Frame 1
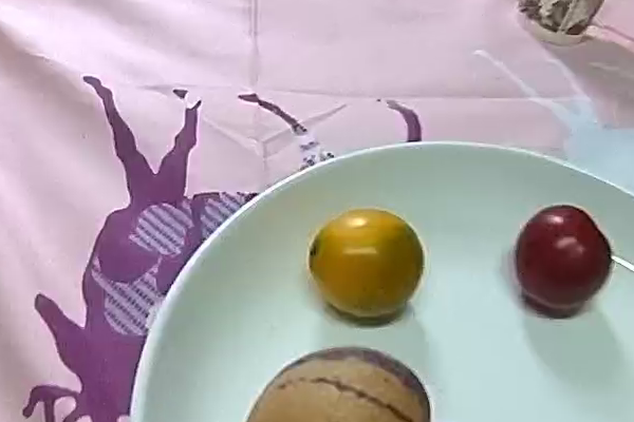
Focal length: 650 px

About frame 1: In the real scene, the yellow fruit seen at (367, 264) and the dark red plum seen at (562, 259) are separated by 7.7cm, point to point.
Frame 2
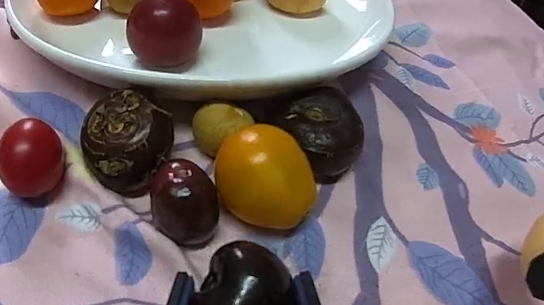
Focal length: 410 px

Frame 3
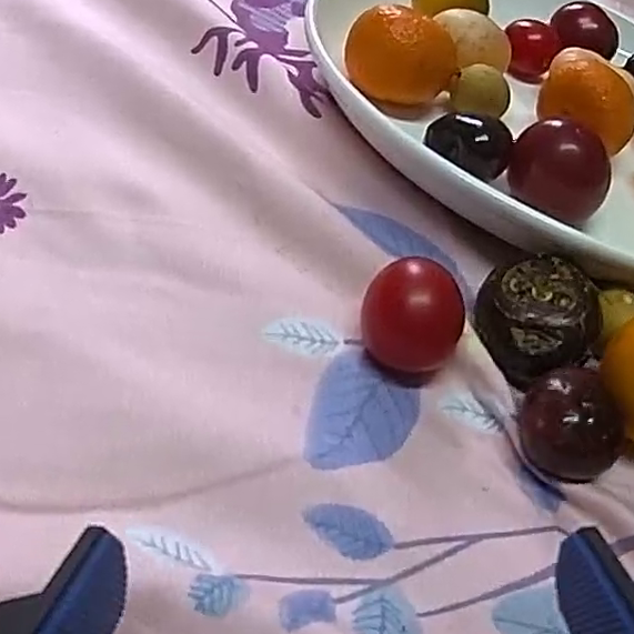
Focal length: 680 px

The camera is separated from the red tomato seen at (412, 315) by 18.5cm.
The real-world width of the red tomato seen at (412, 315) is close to 3.0cm.
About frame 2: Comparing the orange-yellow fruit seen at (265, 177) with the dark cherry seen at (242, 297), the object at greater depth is the orange-yellow fruit.
